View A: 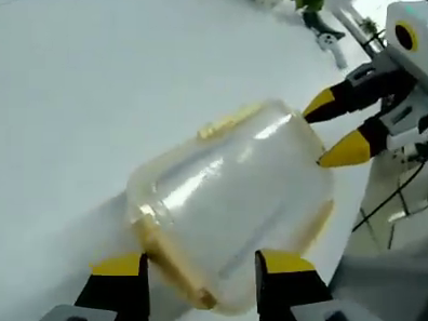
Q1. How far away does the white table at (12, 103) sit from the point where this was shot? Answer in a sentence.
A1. The camera is 15 cm from the white table at (12, 103).

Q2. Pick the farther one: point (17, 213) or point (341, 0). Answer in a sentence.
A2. Point (341, 0) lies farther out.

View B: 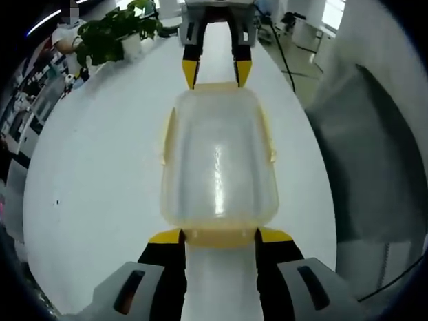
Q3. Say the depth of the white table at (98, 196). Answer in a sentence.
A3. It's 20 cm away.

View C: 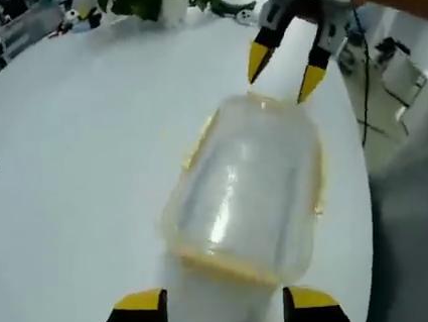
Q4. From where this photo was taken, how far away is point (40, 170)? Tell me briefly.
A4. Depth: 23 cm.

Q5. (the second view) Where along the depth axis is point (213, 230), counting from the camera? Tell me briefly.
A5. Roughly 11 cm from the viewpoint.

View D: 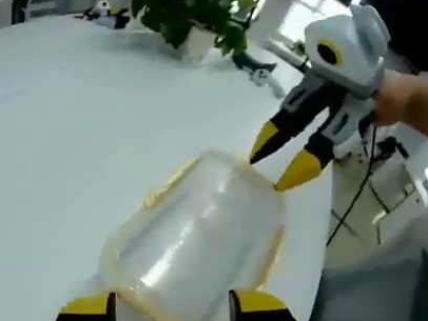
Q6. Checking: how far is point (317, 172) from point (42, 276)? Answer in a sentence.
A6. The distance is about 27 cm.

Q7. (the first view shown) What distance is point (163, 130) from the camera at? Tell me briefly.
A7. 22 cm from the camera.

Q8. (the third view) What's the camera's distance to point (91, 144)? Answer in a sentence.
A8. Point (91, 144) sits about 26 cm away.

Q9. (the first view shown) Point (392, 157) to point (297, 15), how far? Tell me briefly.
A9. Close to 357 cm.

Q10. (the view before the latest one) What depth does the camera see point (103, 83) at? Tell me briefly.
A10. 35 cm.

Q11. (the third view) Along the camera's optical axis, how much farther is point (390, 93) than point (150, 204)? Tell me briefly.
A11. Looks like 229 cm.

